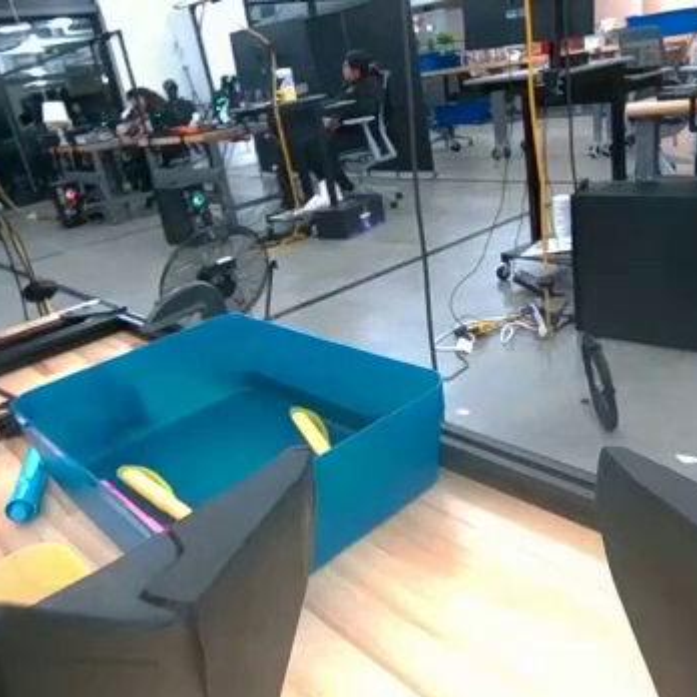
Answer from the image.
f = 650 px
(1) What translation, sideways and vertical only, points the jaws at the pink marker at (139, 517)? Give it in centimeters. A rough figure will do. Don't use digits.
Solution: Thirteen centimetres to the left and twelve centimetres down
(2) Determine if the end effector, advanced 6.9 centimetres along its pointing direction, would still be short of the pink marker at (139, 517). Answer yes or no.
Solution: Yes
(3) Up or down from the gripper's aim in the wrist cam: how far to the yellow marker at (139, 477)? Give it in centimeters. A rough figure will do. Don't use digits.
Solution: Sixteen centimetres down
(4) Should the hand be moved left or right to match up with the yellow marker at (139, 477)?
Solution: Left
